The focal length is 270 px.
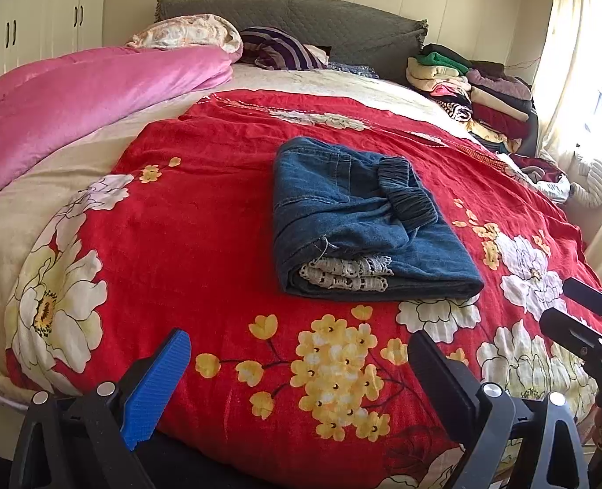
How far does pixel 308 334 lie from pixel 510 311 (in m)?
0.210

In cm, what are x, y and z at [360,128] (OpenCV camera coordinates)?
(11.2, -22.0, 47.4)

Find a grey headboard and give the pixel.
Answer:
[302, 16]

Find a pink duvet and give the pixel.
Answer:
(60, 109)

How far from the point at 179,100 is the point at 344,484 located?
83.1 cm

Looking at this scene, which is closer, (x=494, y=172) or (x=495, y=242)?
(x=495, y=242)

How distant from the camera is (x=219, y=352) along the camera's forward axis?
0.158m

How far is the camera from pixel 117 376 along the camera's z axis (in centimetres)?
12.9

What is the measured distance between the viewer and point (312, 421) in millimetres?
140

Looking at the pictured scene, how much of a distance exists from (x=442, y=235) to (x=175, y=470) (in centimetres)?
30.0

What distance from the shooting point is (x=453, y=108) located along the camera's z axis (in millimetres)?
1337

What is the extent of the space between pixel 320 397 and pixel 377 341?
0.057 meters

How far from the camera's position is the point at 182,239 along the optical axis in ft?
0.699

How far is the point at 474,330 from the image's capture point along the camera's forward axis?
189 millimetres

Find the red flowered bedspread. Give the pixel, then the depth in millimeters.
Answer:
[196, 250], 208 millimeters

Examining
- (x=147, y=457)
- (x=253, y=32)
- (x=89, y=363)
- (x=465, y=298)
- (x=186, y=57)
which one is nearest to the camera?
(x=147, y=457)

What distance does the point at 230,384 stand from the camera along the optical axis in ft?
0.480

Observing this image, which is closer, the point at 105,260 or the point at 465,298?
the point at 105,260

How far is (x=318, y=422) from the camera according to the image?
0.140 m

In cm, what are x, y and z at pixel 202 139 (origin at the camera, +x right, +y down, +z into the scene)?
(-13.7, -14.8, 34.2)
